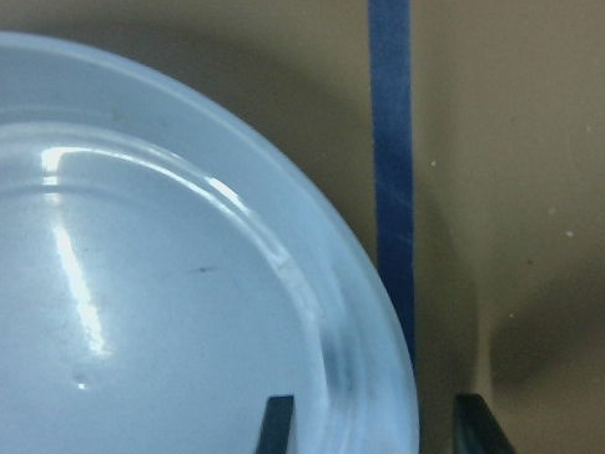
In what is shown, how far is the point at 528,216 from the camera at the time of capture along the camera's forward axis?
148 mm

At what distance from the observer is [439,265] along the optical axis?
0.509ft

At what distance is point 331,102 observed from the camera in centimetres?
14.6

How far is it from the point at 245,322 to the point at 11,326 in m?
0.07

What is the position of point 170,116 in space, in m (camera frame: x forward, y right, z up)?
(0.148, -0.033, 0.028)

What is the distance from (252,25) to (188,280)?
70mm

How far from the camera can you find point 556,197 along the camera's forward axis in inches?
5.73

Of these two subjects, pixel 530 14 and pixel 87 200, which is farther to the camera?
pixel 87 200

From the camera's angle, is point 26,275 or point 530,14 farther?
point 26,275

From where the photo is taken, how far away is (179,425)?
0.18 meters

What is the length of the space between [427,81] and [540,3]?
3.1cm

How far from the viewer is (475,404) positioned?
0.14 metres

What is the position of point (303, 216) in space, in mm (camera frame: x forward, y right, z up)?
(150, 0, 3)

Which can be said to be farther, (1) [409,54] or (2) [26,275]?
(2) [26,275]

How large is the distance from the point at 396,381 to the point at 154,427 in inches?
3.07

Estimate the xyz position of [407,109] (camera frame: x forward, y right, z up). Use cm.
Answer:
(14.4, 2.6, 3.0)

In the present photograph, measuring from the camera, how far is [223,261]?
0.16 metres

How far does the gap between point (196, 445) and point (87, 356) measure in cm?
4.3

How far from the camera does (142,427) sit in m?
0.18

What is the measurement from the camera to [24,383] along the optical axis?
183 millimetres

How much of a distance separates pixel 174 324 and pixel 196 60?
74mm
